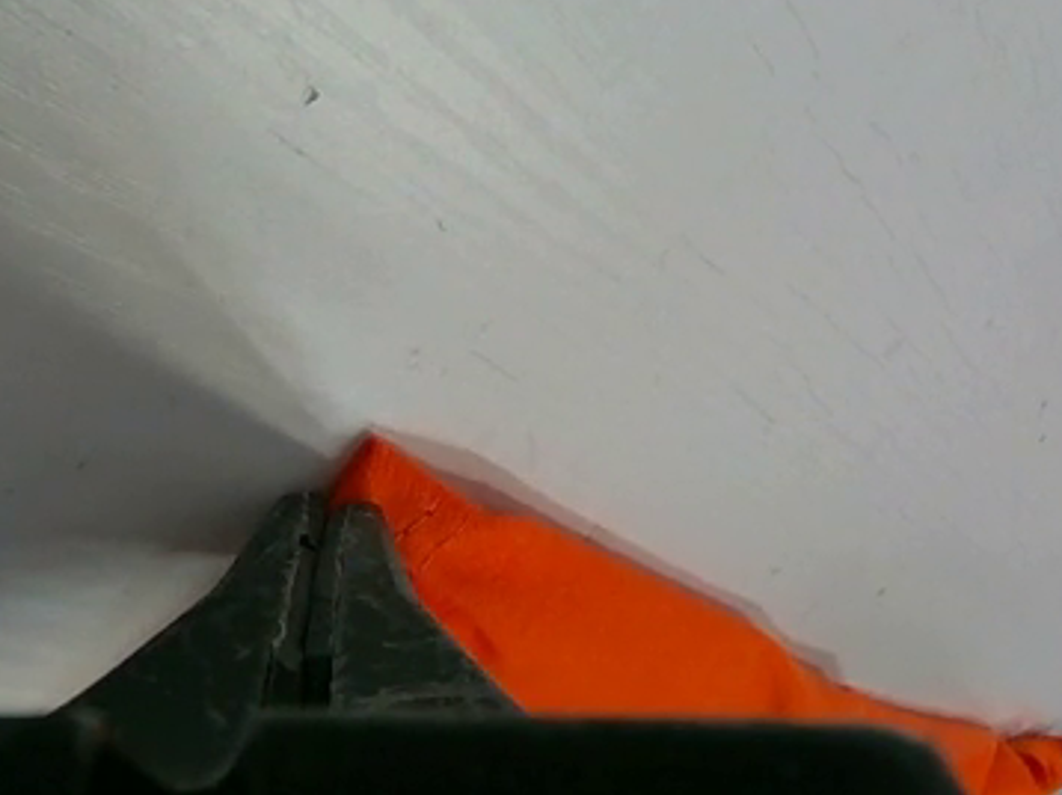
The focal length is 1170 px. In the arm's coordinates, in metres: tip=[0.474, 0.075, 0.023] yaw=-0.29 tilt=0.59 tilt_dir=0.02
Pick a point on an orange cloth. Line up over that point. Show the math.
Orange cloth: pixel (576, 630)
Going straight down, the gripper lands at: (314, 508)
Gap right in the picture ≈ 0.050 m
Gap up in the picture ≈ -0.057 m
Picture right, in the arm's axes = (cos(yaw), sin(yaw)) = (cos(-0.29), sin(-0.29)) = (0.958, -0.286)
Picture up, in the arm's axes = (-sin(yaw), cos(yaw)) = (0.286, 0.958)
Move = gap right * picture right + gap up * picture up = 0.050 * (0.958, -0.286) + (-0.057) * (0.286, 0.958) = (0.032, -0.069) m
Target = tip + move = (0.474, 0.075) + (0.032, -0.069) = (0.506, 0.006) m
Distance to move = sqrt(0.032^2 + (-0.069)^2) = 0.076 m
Lined up already (within 0.02 m)? 0.076 >= 0.02, so no
